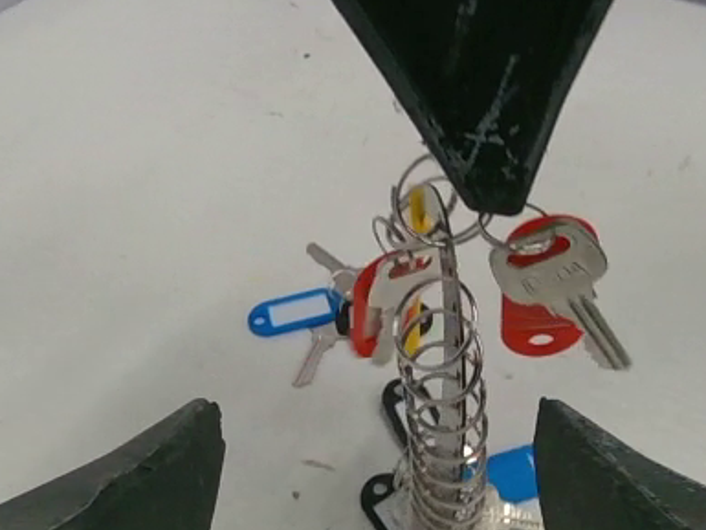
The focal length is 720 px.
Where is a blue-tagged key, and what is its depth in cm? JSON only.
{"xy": [303, 310], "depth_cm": 36.4}
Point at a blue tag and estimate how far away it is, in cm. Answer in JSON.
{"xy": [512, 468], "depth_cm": 30.3}
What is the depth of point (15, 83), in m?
0.51
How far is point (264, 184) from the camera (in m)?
0.43
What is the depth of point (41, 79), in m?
0.51
